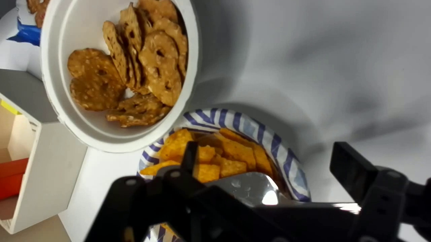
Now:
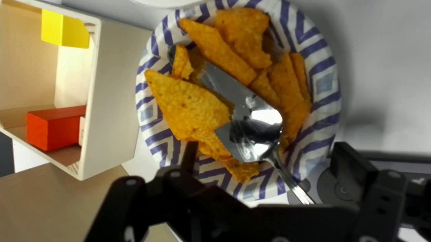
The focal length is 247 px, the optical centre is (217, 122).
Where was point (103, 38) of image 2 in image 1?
[41, 136]
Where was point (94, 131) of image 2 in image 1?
[28, 197]
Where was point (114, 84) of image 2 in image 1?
[50, 162]
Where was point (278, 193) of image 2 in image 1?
out of view
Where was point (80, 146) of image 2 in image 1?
[21, 196]
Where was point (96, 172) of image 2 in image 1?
[27, 225]
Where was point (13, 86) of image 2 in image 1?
out of view
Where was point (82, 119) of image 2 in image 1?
[25, 175]
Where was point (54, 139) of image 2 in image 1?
out of view
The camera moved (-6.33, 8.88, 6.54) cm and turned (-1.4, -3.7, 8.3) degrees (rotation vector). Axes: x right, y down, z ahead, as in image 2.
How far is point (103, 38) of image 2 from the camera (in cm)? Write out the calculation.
Match in image 1: (41, 136)
Lens distortion: small
Corrected for the turn = (41, 136) rotated by (1.4, 3.7, -8.3) degrees = (68, 153)
Parallax in y = 153 - 38 = 115 px
Pixels from centre = 153 - 122 = 31 px
Depth = (focal length * move down - pixels from centre * move ahead) / parallax = (247 * 8.88 - 31 * 6.54) / 115 = (2193.36 - 202.74) / 115 = 1990.62 / 115 = 17.3 cm
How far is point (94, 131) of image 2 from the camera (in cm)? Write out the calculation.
Match in image 1: (28, 197)
Lens distortion: small
Corrected for the turn = (28, 197) rotated by (1.4, 3.7, -8.3) degrees = (65, 211)
Parallax in y = 211 - 131 = 80 px
Pixels from centre = 211 - 122 = 89 px
Depth = (focal length * move down - pixels from centre * move ahead) / parallax = (247 * 8.88 - 89 * 6.54) / 80 = (2193.36 - 582.06) / 80 = 1611.3 / 80 = 20.1 cm
